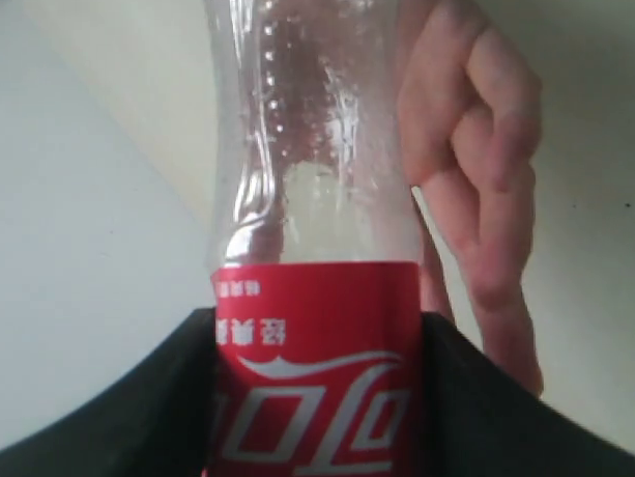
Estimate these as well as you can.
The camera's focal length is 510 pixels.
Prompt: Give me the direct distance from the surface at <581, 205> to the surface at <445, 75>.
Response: 11.3 cm

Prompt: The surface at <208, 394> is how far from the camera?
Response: 10.3 cm

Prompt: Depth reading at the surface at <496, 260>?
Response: 15.2 cm

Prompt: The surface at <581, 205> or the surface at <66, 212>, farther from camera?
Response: the surface at <66, 212>

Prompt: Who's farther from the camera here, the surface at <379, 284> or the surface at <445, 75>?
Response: the surface at <445, 75>

